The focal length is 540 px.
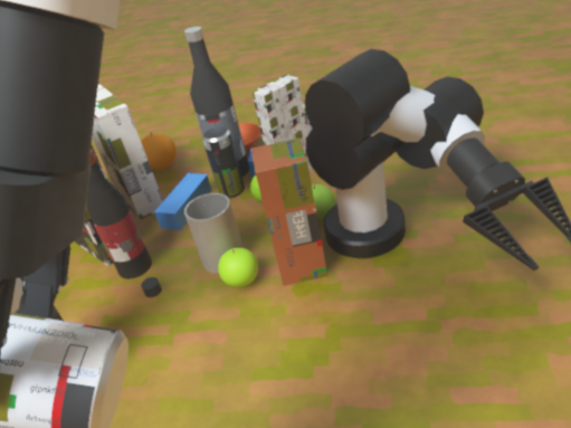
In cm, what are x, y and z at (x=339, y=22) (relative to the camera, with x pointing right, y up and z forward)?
(18.0, 63.5, 181.8)

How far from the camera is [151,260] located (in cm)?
95.3

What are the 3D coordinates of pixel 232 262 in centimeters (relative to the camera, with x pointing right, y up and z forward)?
(-8.0, -7.4, 83.2)

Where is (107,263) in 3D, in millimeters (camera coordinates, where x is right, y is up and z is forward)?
(-313, -87, 965)

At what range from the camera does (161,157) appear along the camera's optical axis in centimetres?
117.6

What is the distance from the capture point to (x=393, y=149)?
0.809 meters

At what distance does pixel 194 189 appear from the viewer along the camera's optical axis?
1.052m

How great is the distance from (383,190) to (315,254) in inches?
5.82

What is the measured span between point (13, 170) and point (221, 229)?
586mm

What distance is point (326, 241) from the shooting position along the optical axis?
2.984 ft

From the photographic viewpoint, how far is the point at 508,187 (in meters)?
0.729

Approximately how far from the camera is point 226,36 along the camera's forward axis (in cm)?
190.6

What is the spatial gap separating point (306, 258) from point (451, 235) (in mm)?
246

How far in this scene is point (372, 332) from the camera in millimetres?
743

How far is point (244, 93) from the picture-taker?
1482 millimetres
